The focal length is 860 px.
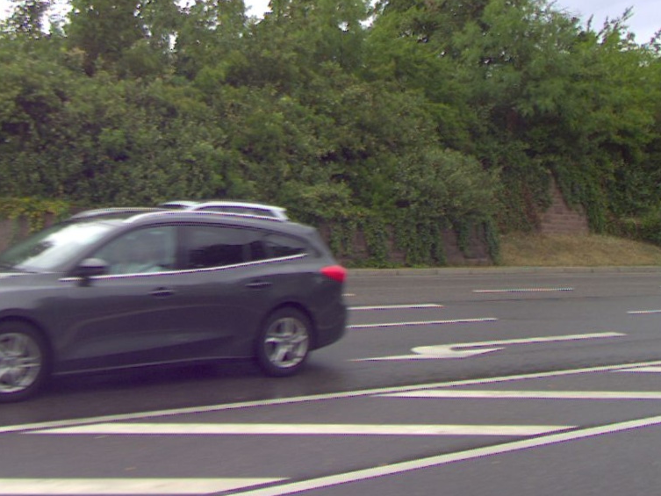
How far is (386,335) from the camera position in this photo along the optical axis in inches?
419

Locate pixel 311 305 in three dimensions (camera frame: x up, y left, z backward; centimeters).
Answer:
(-53, 21, -842)

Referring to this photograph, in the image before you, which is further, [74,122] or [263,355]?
[74,122]

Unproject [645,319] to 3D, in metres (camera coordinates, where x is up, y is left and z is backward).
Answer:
(-0.95, -4.30, -13.55)

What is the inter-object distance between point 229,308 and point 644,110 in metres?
28.3

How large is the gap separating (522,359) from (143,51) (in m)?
14.6

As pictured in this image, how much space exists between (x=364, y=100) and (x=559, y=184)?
9.36 meters

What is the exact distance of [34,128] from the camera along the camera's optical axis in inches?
686

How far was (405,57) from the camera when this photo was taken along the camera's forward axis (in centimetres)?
2545

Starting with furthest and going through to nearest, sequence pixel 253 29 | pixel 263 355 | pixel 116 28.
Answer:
pixel 253 29, pixel 116 28, pixel 263 355

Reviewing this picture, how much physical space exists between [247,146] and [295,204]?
4325 mm

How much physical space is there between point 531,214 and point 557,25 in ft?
20.2

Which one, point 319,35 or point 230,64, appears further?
point 319,35

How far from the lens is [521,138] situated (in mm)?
28712

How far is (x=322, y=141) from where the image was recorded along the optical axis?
2145 cm

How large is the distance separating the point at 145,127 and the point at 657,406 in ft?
43.2

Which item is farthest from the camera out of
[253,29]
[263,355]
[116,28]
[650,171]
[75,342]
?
[650,171]

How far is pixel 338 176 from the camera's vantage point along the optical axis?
846 inches

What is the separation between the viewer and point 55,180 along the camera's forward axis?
17254 millimetres

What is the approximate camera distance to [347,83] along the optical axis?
79.6ft

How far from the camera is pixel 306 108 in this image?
2202cm

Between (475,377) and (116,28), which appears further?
(116,28)

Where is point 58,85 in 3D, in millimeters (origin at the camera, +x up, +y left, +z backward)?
(3402, 5872, -17970)
